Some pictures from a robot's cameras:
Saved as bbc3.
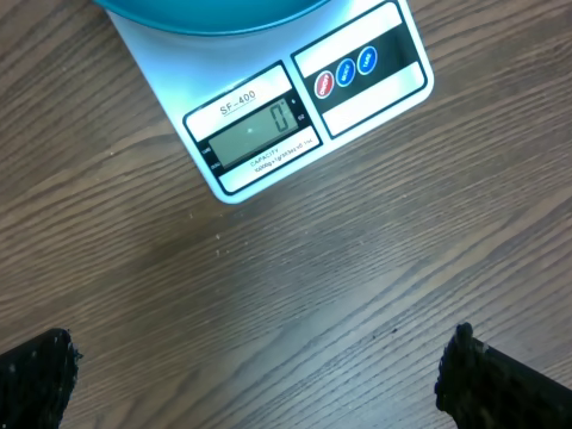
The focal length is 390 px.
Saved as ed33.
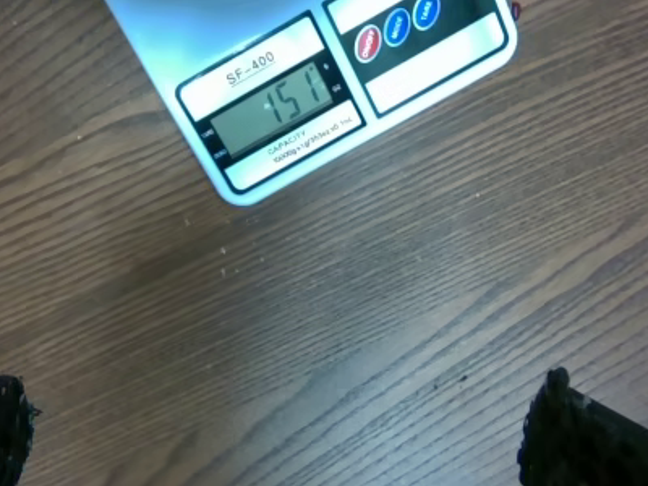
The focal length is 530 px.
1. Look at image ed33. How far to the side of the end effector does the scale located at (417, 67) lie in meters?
0.058 right
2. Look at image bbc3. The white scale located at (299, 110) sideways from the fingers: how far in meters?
0.021 right
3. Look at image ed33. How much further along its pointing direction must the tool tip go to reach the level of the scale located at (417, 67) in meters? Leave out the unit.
0.171
